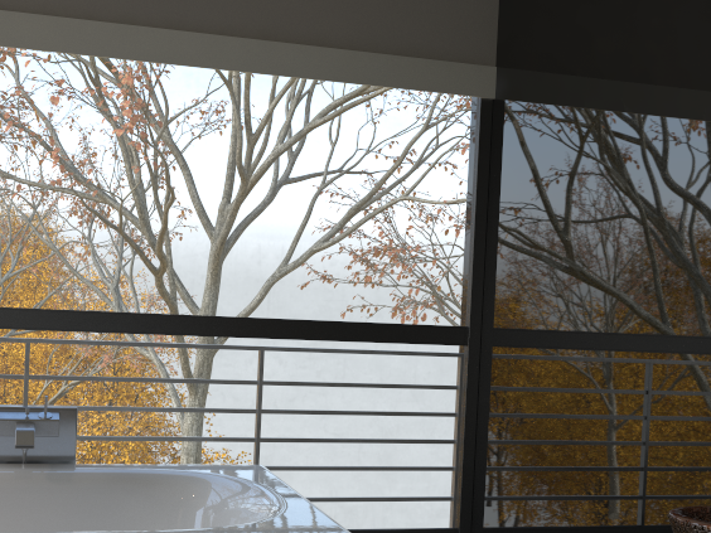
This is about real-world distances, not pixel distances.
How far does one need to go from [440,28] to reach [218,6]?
105 centimetres

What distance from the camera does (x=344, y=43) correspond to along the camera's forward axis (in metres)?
5.20

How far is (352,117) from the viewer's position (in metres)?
7.43

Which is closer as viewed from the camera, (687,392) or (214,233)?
(687,392)

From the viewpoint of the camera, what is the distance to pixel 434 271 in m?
7.45

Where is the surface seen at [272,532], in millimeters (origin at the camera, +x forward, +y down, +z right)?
(3220, 774, -240)

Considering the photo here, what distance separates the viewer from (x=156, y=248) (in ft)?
54.2

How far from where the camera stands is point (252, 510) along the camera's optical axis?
3774mm

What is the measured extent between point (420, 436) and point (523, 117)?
2.86 metres

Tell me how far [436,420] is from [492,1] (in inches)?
117

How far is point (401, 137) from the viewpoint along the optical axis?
7.63 metres

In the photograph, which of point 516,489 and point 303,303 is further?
point 303,303

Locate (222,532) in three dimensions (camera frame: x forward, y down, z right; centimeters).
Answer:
(319, 77, -38)

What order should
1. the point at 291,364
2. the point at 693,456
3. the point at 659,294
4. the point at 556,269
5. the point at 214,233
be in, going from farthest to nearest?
the point at 214,233
the point at 291,364
the point at 556,269
the point at 659,294
the point at 693,456

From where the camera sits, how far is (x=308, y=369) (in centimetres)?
692

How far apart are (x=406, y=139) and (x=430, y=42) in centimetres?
224

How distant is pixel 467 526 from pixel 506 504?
422 millimetres

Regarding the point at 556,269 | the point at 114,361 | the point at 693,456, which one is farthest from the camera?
the point at 114,361

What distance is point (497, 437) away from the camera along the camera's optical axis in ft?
16.8

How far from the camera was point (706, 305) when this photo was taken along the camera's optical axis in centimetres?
363

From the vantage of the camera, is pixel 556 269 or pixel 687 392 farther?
pixel 556 269

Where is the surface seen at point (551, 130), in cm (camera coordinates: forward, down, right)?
(479, -58, 83)

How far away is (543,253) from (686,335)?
114 cm
